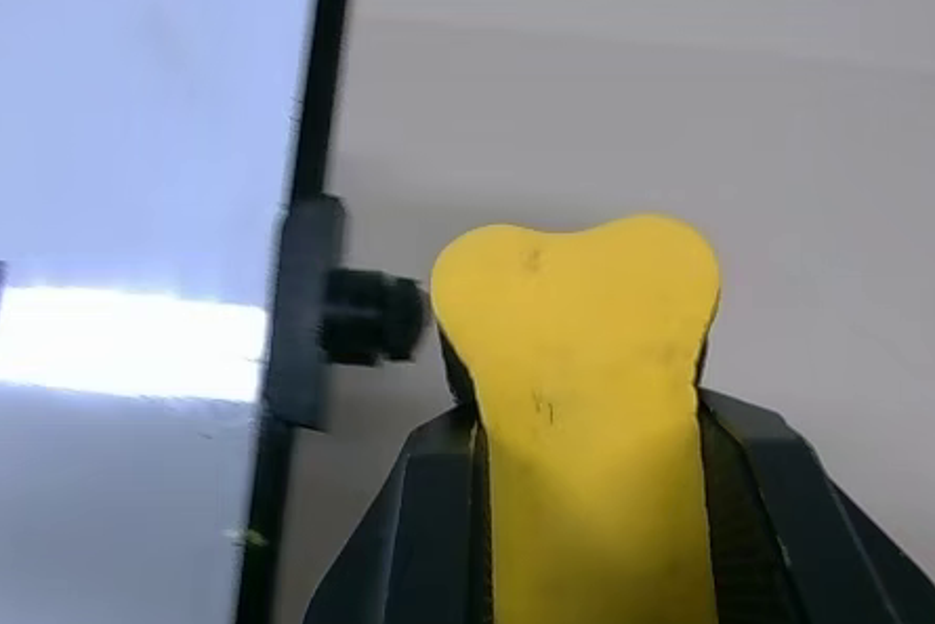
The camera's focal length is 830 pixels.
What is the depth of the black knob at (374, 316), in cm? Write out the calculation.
True size ≈ 1.4 cm
Opposite edges: (374, 272), (374, 364)
Size in pixels = 364 - 272 = 92 px
Depth = focal length * true size / size in pixels = 830 * 1.4 / 92 = 12.6 cm
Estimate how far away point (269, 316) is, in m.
0.119
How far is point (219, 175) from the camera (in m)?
0.124
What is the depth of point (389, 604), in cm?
6.4
